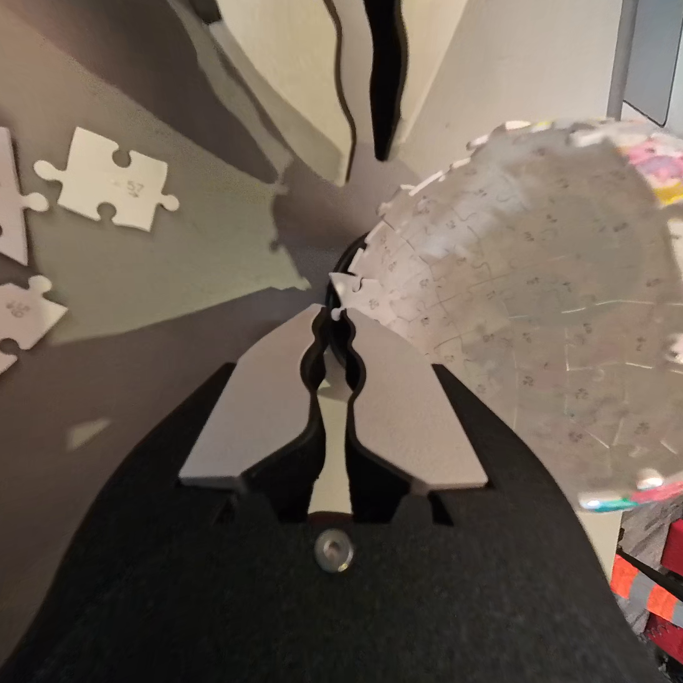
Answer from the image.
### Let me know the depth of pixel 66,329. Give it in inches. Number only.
4.3

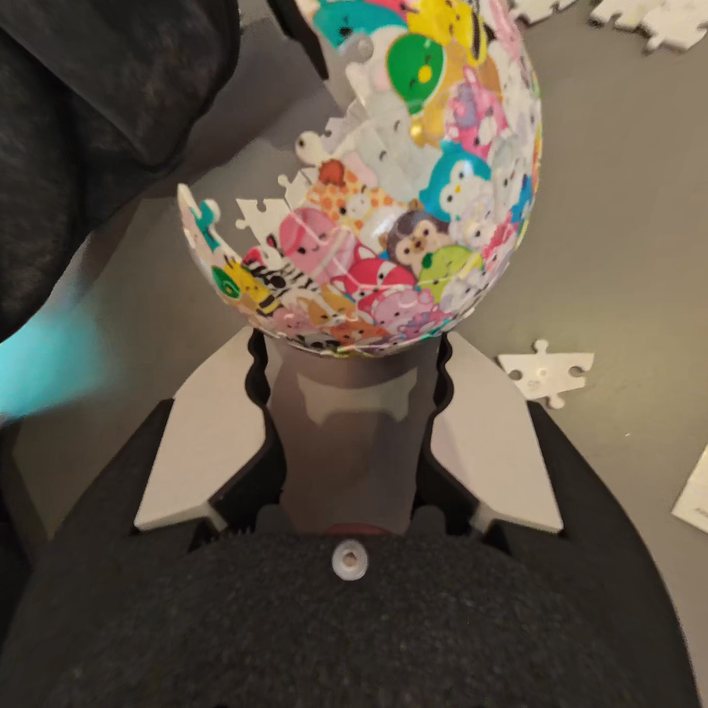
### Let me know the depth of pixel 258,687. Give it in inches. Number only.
1.5

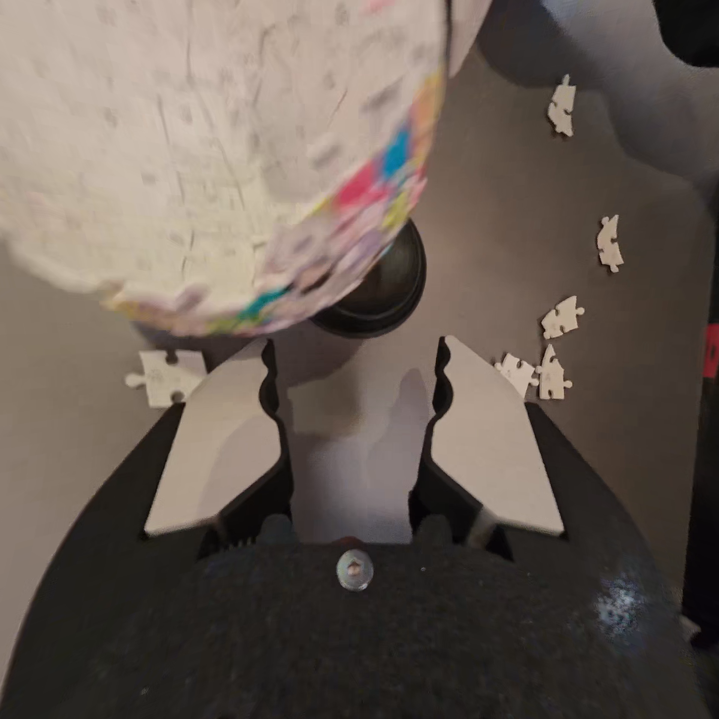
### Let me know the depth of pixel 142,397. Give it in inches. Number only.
5.6

